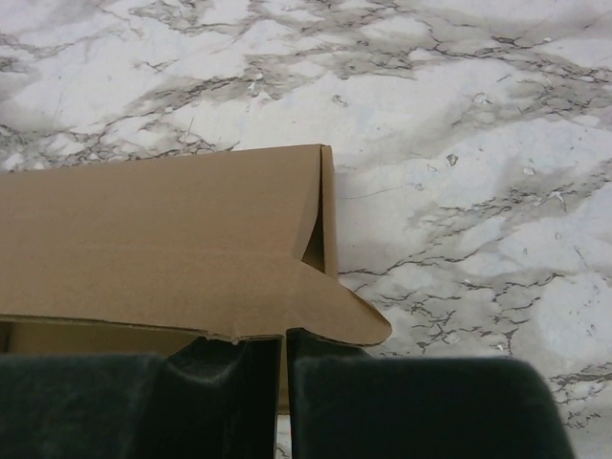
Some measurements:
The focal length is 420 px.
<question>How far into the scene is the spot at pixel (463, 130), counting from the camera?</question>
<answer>245 mm.</answer>
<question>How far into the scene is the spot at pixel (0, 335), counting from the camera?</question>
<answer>240 mm.</answer>
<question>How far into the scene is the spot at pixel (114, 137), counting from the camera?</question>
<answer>282 mm.</answer>
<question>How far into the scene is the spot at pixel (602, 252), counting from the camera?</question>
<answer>210 mm.</answer>
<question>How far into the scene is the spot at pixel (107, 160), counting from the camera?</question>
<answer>276 mm.</answer>
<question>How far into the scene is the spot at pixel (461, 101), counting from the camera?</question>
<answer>252 mm.</answer>
